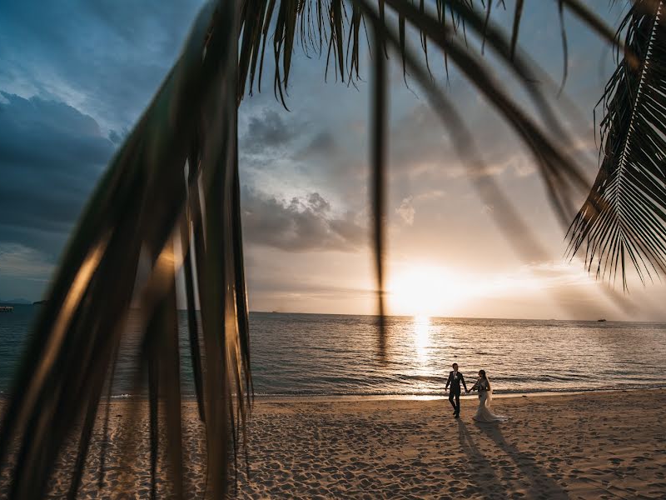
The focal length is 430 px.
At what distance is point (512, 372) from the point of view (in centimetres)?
2954

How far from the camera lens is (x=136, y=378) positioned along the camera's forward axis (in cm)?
35

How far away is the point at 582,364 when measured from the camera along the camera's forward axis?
113 ft

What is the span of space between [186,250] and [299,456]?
10457 mm

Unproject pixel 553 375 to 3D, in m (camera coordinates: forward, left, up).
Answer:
(28.17, -14.38, -8.19)

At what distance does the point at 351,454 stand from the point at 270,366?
65.9 feet

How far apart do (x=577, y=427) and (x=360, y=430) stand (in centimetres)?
621

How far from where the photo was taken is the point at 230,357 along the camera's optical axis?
1.35 ft

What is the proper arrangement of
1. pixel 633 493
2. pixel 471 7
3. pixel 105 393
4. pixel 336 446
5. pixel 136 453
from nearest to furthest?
pixel 136 453
pixel 105 393
pixel 471 7
pixel 633 493
pixel 336 446

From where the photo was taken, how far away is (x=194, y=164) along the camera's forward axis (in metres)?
0.42

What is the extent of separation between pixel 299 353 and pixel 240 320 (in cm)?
3779

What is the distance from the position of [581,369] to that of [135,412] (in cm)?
3679

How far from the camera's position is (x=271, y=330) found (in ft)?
218

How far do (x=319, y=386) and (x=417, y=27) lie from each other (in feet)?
76.1

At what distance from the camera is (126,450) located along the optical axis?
0.34 metres

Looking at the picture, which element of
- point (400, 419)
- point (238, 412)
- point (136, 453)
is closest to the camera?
point (136, 453)

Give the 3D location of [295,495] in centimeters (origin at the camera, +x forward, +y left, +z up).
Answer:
(751, 66, -426)

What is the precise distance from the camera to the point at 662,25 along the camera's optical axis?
1.67 m

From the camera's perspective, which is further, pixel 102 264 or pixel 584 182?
pixel 584 182

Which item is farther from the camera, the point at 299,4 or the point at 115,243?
the point at 299,4

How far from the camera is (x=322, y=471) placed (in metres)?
8.73

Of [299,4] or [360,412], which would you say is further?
[360,412]

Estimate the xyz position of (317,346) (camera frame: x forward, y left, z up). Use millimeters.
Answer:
(45039, 1615, -10022)
